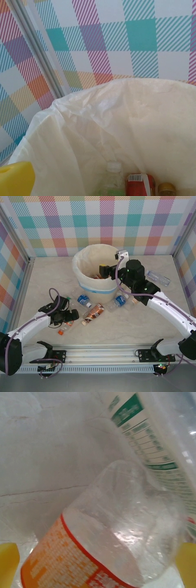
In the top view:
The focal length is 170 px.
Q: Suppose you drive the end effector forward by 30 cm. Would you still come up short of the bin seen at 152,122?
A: No.
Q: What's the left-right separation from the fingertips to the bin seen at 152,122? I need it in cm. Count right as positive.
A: +6.8
